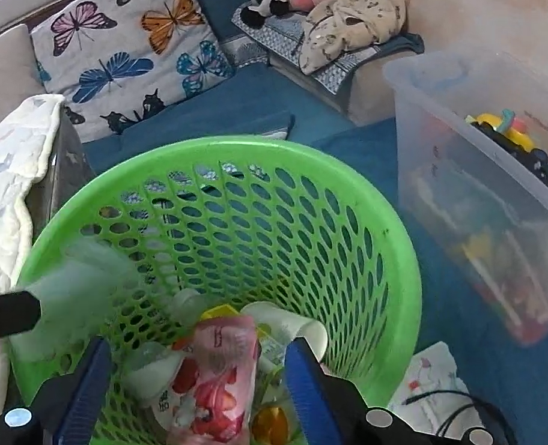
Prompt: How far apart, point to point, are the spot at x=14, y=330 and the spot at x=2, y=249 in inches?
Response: 8

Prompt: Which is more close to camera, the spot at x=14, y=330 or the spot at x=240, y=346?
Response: spot at x=14, y=330

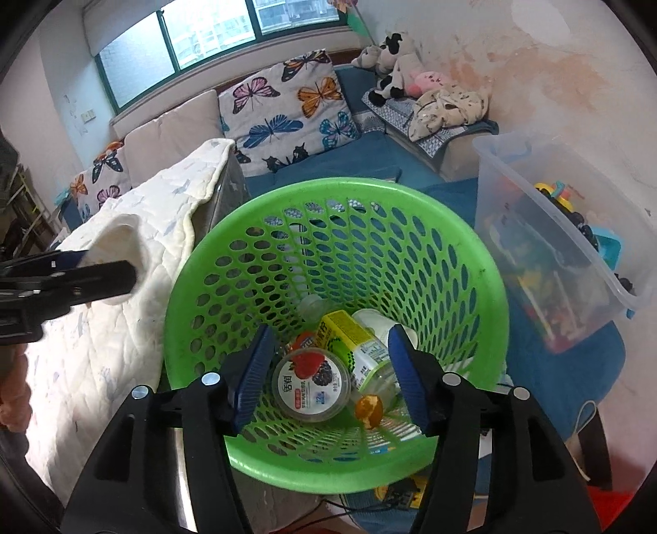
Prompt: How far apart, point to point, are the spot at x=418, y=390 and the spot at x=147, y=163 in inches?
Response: 54

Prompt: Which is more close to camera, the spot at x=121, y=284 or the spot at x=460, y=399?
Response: spot at x=460, y=399

